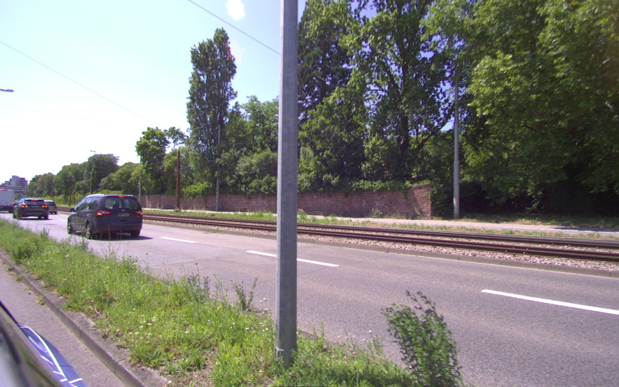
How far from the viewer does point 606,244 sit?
434 inches

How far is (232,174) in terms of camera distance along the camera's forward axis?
121 feet

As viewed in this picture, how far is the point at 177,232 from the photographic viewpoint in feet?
58.0

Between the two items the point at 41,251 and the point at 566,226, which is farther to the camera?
the point at 566,226

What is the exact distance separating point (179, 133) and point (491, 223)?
4921cm

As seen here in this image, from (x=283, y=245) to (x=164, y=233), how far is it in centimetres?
818

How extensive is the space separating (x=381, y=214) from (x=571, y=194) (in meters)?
12.6

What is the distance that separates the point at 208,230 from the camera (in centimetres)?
1790

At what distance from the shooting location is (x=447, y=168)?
2527 centimetres

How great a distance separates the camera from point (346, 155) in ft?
85.3

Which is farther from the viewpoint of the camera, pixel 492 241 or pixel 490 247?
pixel 492 241

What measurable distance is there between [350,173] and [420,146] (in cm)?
867

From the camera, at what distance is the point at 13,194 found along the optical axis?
37810 mm

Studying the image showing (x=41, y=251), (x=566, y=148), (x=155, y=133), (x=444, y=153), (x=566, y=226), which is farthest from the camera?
(x=155, y=133)

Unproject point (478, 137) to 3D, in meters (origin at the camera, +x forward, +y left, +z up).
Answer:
(24.02, -13.01, 3.96)

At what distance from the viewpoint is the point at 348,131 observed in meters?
26.7

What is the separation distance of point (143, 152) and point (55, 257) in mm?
47139

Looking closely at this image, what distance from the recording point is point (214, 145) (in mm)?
40207

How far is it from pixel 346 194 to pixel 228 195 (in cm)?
1677

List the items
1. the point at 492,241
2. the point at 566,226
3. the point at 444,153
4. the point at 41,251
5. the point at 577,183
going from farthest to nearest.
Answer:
the point at 444,153 → the point at 577,183 → the point at 566,226 → the point at 492,241 → the point at 41,251

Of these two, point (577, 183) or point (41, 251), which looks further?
point (577, 183)

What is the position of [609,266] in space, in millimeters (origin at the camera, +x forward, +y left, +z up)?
(7340, -6958, -1644)

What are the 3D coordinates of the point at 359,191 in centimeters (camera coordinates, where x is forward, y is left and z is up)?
(2489, -423, 7)
